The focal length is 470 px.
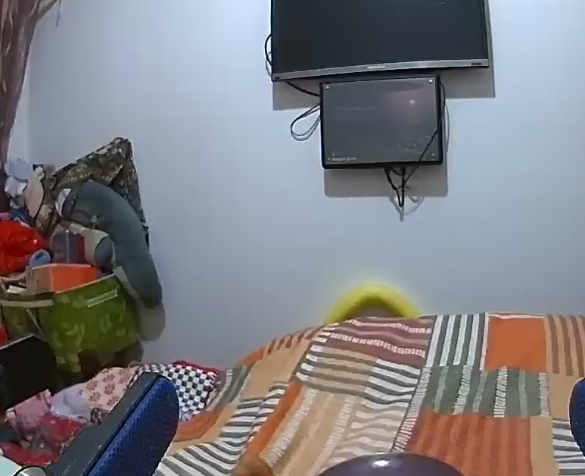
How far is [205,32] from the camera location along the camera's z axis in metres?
1.68

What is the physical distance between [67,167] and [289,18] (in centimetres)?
105.8

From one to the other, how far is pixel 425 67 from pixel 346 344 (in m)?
0.98

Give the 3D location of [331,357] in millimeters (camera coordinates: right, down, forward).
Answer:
(63, 204, 783)

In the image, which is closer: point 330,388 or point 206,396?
point 330,388

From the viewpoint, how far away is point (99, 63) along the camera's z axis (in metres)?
1.86

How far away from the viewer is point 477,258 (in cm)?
146.6

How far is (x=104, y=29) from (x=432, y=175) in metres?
1.55

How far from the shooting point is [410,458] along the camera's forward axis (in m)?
0.53

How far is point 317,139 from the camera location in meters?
1.59

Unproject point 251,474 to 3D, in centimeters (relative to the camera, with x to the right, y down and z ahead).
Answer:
(-6.0, 29.1, 53.2)

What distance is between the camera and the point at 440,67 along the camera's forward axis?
4.474ft

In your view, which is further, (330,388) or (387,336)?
(387,336)

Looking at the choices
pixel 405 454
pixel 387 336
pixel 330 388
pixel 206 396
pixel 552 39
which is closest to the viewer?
pixel 405 454

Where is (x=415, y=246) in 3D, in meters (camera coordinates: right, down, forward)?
(0.411, 0.029, 1.531)

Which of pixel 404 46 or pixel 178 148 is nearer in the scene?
pixel 404 46

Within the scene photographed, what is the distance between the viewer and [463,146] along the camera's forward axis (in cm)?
143.5

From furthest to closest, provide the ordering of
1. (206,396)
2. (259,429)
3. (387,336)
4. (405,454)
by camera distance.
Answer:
1. (206,396)
2. (387,336)
3. (259,429)
4. (405,454)

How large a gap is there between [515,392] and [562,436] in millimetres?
126

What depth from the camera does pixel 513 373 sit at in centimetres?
68.6

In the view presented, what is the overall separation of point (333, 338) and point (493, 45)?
3.719 ft

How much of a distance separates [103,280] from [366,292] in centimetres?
99.5

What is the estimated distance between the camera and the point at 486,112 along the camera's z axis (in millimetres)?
1395
